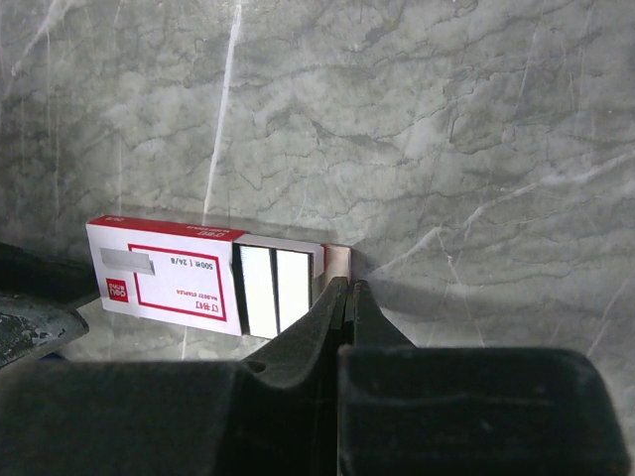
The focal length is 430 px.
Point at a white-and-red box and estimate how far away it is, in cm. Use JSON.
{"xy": [163, 260], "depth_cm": 16.3}
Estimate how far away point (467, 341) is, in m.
0.15
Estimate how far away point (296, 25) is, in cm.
13.1
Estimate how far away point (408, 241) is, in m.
0.14
